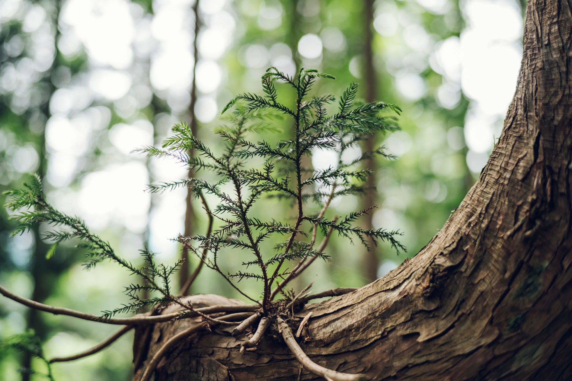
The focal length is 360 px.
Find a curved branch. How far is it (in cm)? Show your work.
Position in the image: (95, 347)
Opposite edges: (50, 362), (132, 327)
Apparent span = √((132 − 50)² + (362 − 327)²) = 89 px
Physical span ≈ 8.5 cm
Distance = focal length × physical span / apparent span = 360 × 8.5 / 89 = 34.4 cm
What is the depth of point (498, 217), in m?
0.220
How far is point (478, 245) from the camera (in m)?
0.225
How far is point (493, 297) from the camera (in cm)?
21.5
